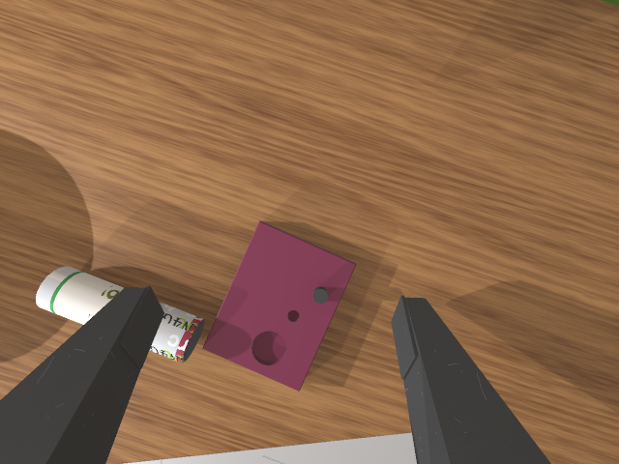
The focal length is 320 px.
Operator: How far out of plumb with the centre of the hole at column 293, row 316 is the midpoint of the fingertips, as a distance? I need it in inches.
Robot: about 0.7 inches
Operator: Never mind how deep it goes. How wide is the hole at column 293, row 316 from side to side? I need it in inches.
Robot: about 0.2 inches
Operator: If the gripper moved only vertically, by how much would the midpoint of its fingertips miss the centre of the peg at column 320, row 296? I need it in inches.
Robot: about 0.7 inches
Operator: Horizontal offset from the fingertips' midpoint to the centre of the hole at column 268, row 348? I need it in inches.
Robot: about 1.3 inches
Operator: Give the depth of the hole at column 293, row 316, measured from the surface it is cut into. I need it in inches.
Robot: about 0.2 inches
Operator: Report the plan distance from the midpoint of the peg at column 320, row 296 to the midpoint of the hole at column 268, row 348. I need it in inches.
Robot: about 1.4 inches
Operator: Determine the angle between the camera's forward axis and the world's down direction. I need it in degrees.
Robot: about 1°
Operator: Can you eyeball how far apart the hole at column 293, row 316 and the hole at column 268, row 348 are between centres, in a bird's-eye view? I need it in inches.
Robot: about 0.8 inches
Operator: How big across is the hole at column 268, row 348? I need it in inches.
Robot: about 0.6 inches
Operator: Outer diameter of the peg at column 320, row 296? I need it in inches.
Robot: about 0.3 inches
